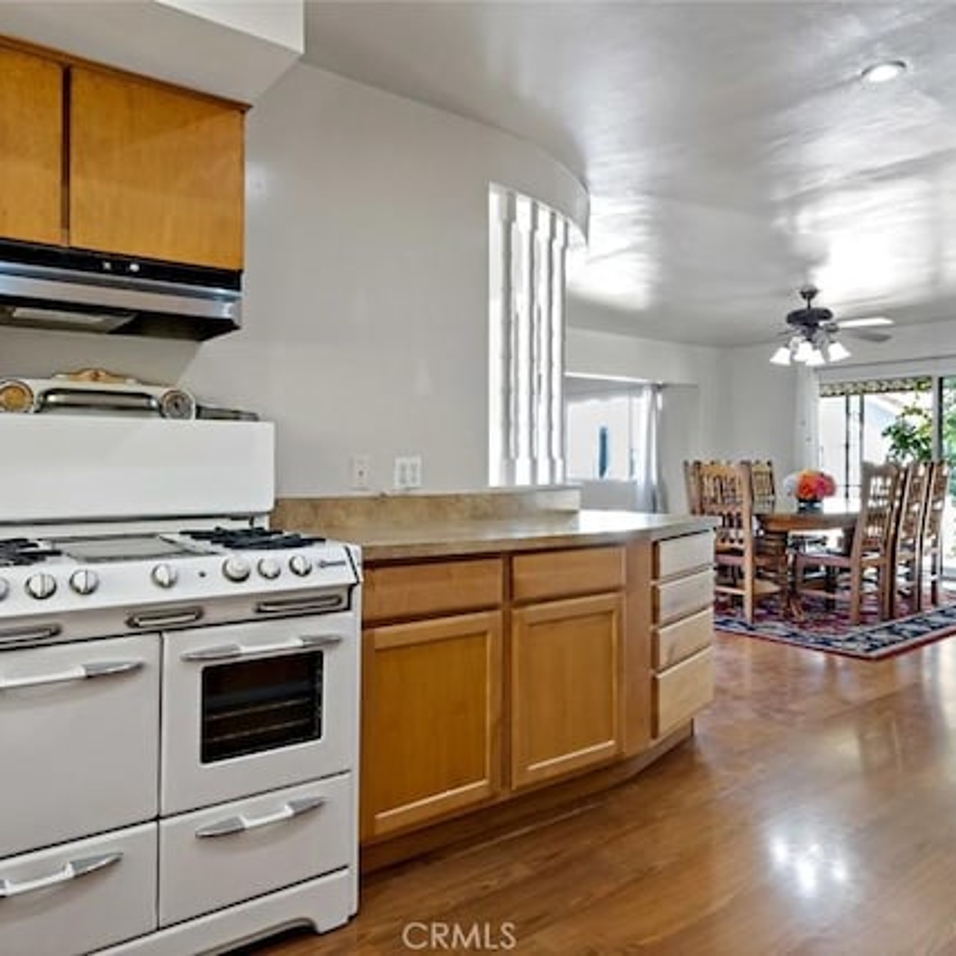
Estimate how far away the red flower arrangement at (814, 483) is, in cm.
569.5
